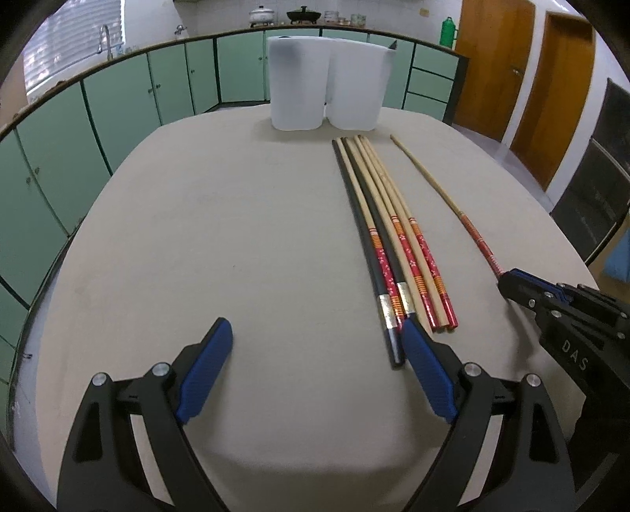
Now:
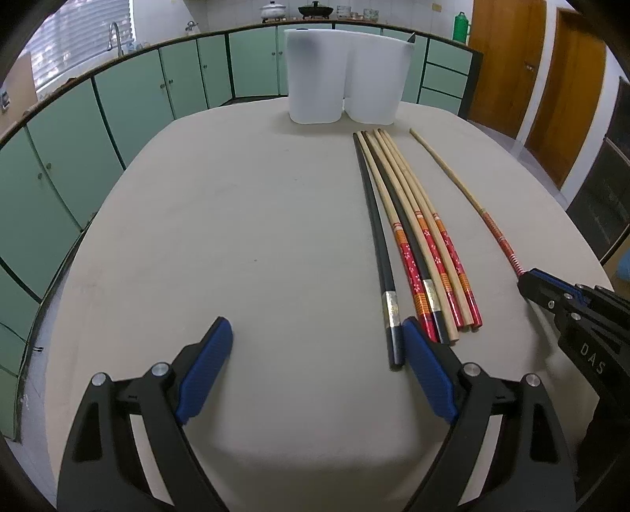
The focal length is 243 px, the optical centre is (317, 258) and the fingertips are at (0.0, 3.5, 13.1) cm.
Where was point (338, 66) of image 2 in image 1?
[319, 72]
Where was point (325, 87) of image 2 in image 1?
[307, 93]
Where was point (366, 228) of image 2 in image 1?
[352, 233]
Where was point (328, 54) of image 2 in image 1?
[310, 61]
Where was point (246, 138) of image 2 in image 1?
[228, 145]
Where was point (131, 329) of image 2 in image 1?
[125, 333]
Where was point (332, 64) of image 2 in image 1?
[314, 70]
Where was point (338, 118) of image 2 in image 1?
[319, 125]
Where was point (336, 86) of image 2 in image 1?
[318, 92]
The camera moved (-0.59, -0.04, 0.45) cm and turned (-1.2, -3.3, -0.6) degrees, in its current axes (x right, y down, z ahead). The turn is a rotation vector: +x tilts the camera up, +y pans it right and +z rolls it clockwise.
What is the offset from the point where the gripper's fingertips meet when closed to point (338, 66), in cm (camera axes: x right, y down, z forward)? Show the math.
Same point in image 1: (319, 72)
Lens distortion: too large to triangulate
Estimated depth: about 20.3 cm
Right of the camera: about 2.3 cm
Down from the camera: about -21.0 cm
From the fingertips = (right, down, depth) - fingertips = (2.3, -21.0, 20.3) - (0.0, 3.5, 13.1) = (2.3, -24.5, 7.2) cm
Would closing now pinch that exact spot? no
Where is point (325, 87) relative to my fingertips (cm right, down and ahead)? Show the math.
Same point in image 1: (307, 93)
Lens distortion: too large to triangulate
Estimated depth: about 22.6 cm
Right of the camera: about 0.9 cm
Down from the camera: about -19.4 cm
From the fingertips = (right, down, depth) - fingertips = (0.9, -19.4, 22.6) - (0.0, 3.5, 13.1) = (0.9, -22.9, 9.5) cm
Would closing now pinch that exact spot? no
